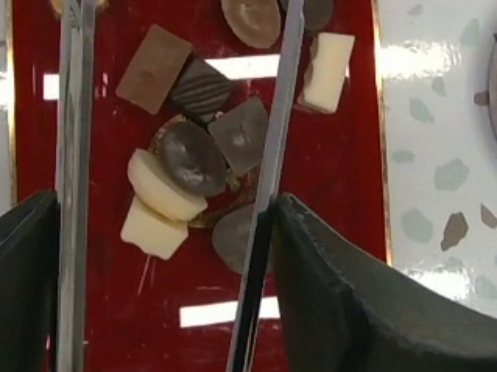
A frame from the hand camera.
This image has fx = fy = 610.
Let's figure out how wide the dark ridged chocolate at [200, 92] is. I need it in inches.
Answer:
It's about 0.9 in across.
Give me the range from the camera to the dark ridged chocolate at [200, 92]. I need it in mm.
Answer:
I'd say 272 mm.
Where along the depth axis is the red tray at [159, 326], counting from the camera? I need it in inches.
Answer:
11.0 in.
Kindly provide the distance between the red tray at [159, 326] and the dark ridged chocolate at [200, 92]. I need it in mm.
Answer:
About 110 mm apart.
